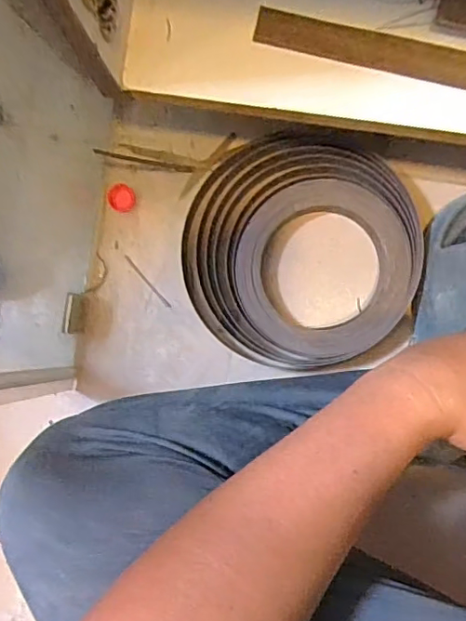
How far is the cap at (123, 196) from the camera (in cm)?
59.8
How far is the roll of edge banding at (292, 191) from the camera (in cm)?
57.2
